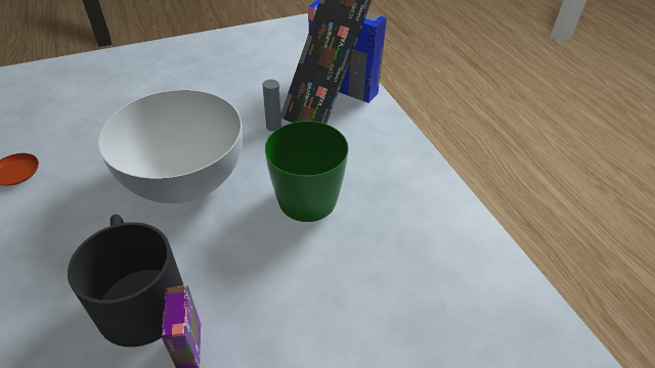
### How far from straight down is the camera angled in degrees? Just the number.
44

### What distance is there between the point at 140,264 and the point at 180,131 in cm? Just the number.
19.8

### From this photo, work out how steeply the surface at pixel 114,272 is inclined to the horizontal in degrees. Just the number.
90

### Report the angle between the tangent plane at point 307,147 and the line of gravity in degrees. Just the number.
7

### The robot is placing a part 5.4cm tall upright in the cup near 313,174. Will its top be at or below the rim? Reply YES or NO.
YES

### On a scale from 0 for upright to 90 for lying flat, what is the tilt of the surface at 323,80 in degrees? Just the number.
39

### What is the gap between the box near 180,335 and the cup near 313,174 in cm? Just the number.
14.8

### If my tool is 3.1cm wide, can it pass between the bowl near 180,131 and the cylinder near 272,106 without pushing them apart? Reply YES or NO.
YES

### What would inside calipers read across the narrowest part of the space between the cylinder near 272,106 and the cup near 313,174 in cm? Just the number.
9.3

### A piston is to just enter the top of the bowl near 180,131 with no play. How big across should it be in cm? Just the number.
15.4

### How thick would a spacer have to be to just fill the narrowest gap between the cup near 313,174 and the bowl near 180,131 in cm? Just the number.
3.3

